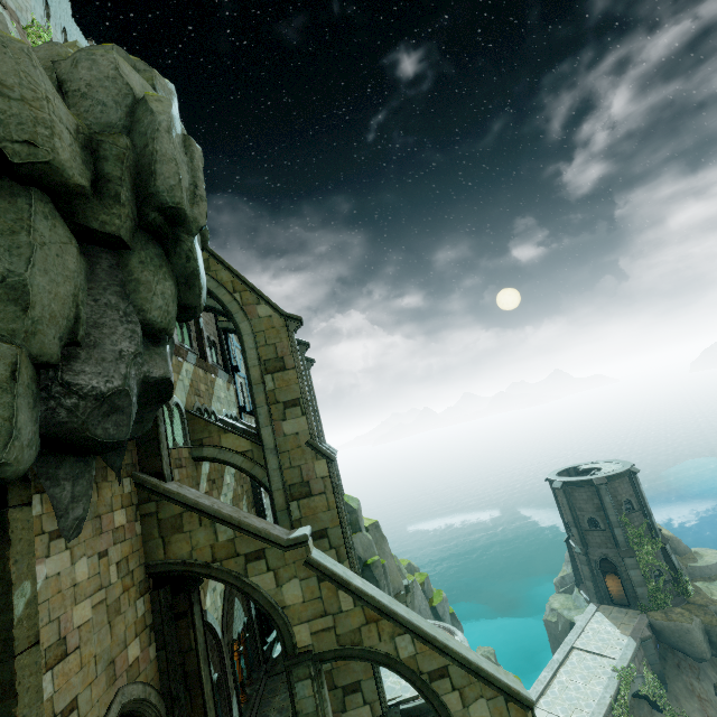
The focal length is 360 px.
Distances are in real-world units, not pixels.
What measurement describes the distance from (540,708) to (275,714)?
55.9ft

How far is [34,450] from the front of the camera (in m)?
6.65

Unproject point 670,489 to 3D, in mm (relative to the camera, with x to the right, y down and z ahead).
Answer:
(67884, 28397, 78000)

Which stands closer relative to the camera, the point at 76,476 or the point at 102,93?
the point at 76,476

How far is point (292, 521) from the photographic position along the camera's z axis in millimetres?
14320

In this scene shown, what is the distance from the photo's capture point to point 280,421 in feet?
49.7

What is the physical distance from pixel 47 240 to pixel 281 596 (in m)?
10.3

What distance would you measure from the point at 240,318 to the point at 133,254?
701 centimetres

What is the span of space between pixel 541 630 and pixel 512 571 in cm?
2908

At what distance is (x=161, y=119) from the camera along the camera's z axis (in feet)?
30.4

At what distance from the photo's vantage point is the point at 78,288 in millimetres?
7844

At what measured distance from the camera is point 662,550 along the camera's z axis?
28594 millimetres

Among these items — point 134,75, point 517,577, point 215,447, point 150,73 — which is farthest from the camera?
point 517,577

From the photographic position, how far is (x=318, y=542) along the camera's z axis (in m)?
14.2

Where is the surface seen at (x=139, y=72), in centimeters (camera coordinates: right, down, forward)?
(-694, -907, 1136)

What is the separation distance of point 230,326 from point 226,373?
3317 mm

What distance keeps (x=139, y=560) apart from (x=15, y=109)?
10568 millimetres

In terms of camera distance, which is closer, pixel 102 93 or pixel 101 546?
pixel 101 546

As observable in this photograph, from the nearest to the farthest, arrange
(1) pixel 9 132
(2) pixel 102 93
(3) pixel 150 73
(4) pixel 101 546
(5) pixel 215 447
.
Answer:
(1) pixel 9 132
(4) pixel 101 546
(2) pixel 102 93
(3) pixel 150 73
(5) pixel 215 447

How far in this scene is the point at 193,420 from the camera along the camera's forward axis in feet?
49.3

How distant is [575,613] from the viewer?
2972 centimetres

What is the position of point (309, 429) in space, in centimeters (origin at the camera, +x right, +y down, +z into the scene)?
(-205, 299, 1507)

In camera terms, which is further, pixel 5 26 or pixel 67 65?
pixel 67 65
